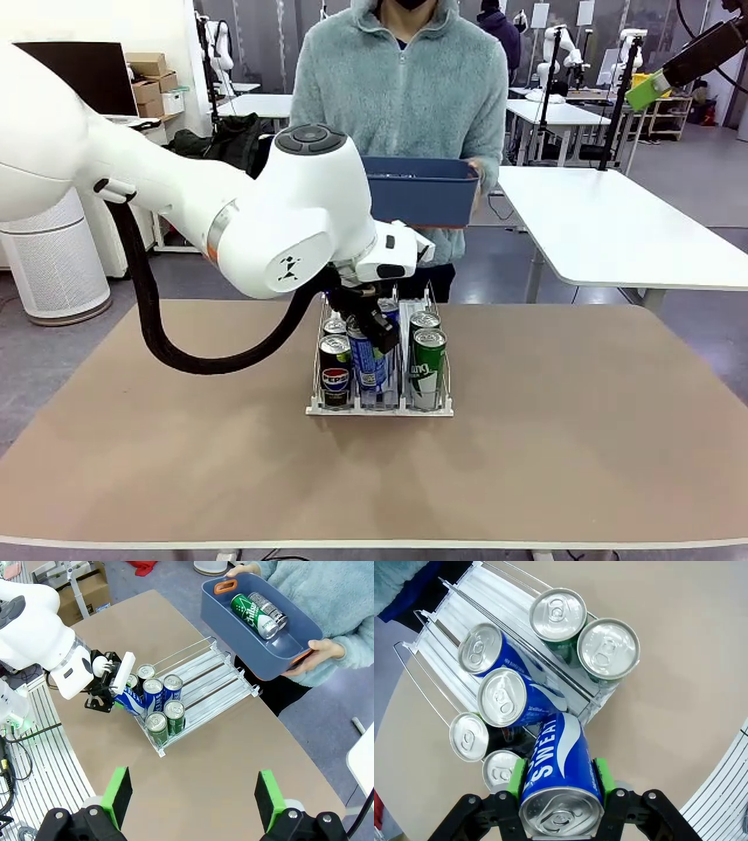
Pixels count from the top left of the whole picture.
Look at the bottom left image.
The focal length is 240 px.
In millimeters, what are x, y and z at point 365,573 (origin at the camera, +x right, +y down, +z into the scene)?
(403, -294, 363)

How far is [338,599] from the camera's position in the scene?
1.492 ft

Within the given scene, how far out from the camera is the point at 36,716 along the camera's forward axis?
0.845 metres

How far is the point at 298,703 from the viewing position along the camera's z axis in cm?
178.7

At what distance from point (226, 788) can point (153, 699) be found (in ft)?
1.035

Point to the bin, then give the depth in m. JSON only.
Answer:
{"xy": [288, 645], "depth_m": 0.562}

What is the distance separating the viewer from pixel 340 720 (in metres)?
1.724

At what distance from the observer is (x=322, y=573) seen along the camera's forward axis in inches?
17.87

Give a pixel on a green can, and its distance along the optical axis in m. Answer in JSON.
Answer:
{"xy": [247, 611], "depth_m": 0.559}

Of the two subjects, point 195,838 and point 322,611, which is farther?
point 195,838

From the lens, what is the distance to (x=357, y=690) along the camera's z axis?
73.69 inches

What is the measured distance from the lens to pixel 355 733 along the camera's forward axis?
1673mm

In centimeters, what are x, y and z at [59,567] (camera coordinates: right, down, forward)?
(-131.0, -138.7, 189.1)

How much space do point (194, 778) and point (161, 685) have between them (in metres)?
0.273

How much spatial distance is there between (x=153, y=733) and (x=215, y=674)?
335 mm

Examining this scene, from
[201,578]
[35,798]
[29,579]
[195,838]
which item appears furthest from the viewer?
[201,578]

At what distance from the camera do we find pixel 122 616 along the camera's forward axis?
916mm

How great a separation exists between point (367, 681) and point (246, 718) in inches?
82.76

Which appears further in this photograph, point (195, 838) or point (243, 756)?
point (243, 756)
